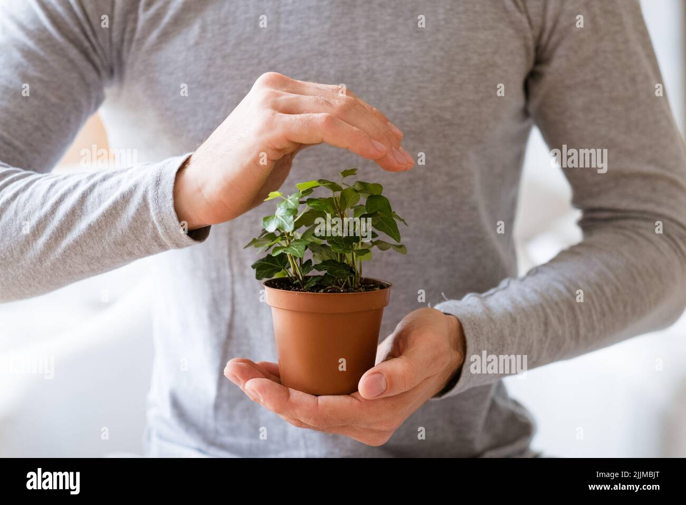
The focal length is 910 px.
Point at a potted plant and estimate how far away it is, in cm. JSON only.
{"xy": [326, 280], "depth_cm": 67.2}
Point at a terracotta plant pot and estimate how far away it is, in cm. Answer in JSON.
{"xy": [326, 336], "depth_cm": 65.7}
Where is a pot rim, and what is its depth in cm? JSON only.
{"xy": [358, 293], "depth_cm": 64.4}
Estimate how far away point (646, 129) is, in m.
0.84
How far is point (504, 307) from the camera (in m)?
0.75
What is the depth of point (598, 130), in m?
0.85
